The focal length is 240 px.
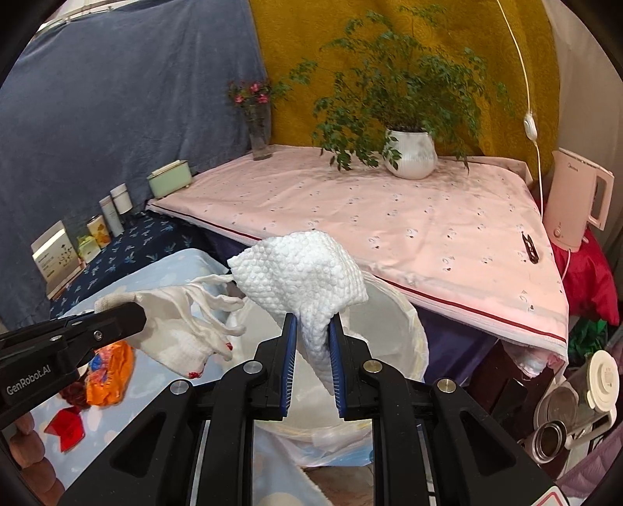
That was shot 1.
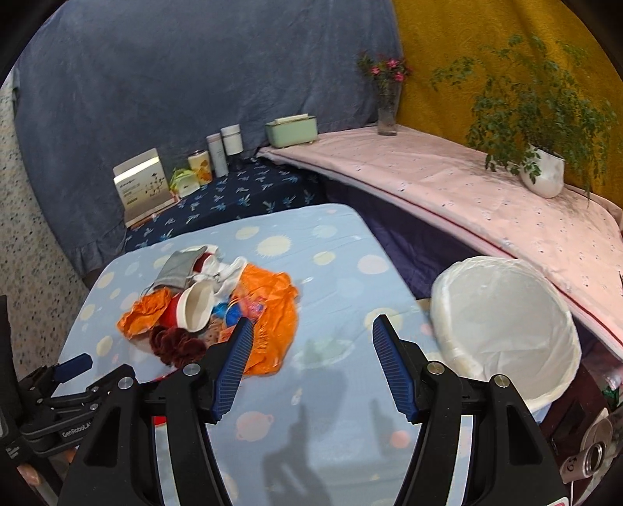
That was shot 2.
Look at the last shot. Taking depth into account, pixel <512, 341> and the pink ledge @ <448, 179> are 41.8 cm apart.
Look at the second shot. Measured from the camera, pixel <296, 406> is 21.1 cm away.
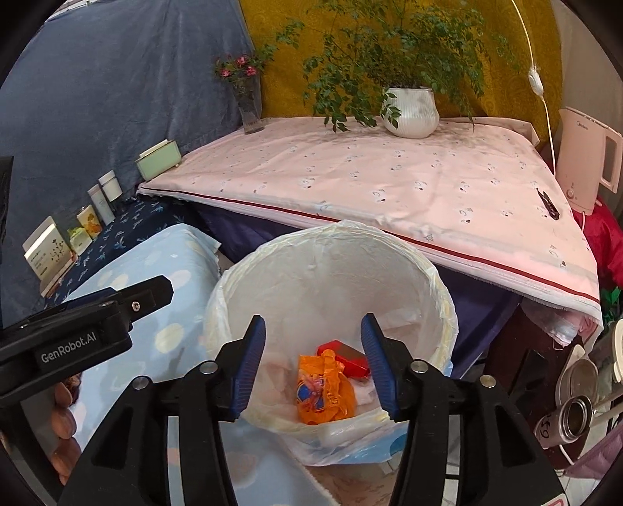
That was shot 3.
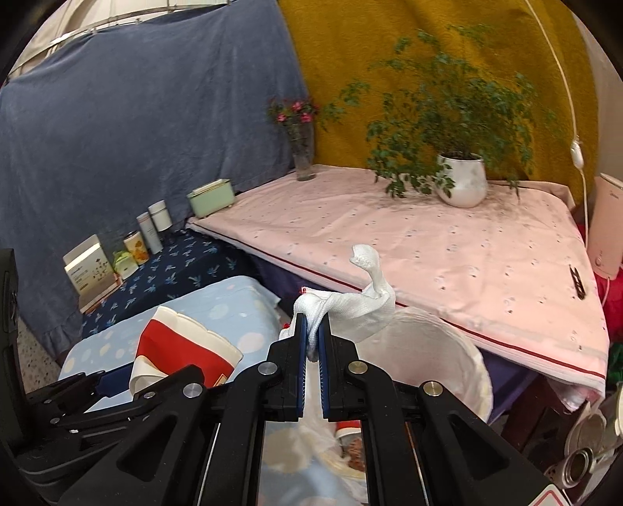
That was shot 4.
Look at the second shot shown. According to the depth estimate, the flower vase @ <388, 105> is 93.1 cm from the camera.
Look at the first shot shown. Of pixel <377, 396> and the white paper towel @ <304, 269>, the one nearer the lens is pixel <377, 396>.
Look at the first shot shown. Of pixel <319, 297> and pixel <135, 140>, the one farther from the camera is pixel <135, 140>.
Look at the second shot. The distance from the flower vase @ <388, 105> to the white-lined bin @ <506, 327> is 104.8 cm.
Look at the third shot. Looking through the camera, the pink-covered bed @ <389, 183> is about 34.9 cm away.
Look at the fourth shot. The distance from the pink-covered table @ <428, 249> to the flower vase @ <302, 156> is 85.4 cm.
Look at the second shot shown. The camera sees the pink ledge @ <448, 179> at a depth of 52.7 cm.
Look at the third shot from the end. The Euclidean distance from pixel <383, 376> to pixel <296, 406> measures 9.5 cm.
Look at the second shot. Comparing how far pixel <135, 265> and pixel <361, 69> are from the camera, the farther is pixel <361, 69>.
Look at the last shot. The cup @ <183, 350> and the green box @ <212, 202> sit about 88.0 cm from each other.
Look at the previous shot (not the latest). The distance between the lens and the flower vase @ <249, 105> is 92.8 cm.
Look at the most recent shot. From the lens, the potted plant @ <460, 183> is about 51.5 cm away.
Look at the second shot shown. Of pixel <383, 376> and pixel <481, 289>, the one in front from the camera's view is pixel <383, 376>.
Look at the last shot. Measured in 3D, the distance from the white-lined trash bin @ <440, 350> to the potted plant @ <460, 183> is 43.4 cm.
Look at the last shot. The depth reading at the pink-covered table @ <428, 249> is 43.6 cm.
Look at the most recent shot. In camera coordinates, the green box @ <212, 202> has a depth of 92.4 cm.
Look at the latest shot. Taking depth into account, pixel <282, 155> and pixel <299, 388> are 131.0 cm apart.
